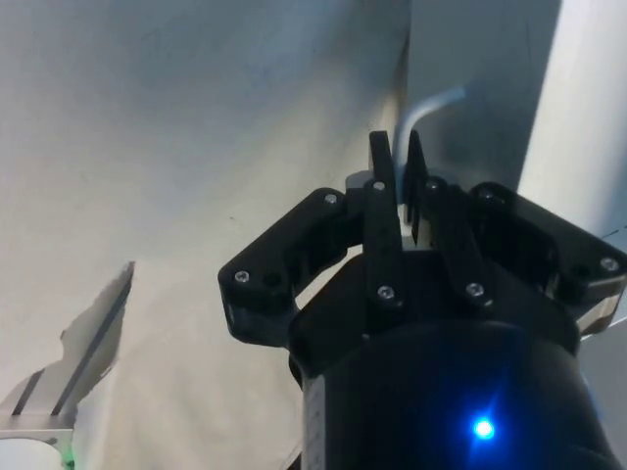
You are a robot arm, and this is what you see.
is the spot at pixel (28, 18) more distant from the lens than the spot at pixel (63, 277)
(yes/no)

No

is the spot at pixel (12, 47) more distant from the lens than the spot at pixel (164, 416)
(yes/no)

No

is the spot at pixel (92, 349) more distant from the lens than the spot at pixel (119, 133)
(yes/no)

Yes

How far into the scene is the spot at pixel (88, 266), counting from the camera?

Roughly 21.4 inches

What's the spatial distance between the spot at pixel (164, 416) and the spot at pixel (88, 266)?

Roughly 10.5 inches

